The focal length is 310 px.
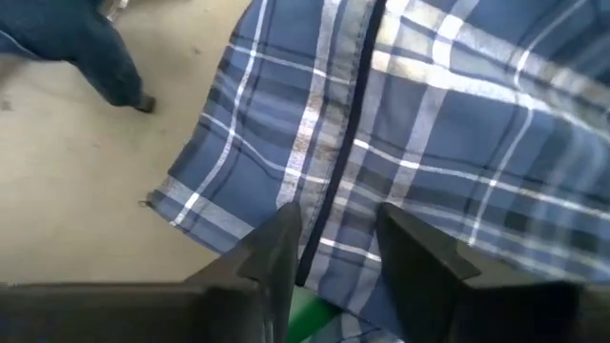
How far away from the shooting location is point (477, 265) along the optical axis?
0.209 feet

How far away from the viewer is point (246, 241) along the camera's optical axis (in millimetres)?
76

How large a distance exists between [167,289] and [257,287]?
0.023 metres

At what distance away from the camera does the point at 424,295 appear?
0.072 metres

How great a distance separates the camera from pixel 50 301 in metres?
0.035

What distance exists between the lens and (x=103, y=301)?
1.36 inches

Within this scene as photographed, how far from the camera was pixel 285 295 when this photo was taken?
0.267ft

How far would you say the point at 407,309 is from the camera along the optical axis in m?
0.081

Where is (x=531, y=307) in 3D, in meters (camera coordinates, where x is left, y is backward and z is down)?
(-0.031, -0.042, 0.019)

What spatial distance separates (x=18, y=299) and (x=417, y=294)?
0.074m

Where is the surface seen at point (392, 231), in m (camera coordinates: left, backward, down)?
(-0.025, -0.089, 0.017)

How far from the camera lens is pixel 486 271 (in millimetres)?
62

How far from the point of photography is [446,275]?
6.3 cm

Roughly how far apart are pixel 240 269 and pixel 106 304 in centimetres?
3.0

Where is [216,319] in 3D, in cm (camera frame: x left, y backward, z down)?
(1.0, -3.6, 1.7)
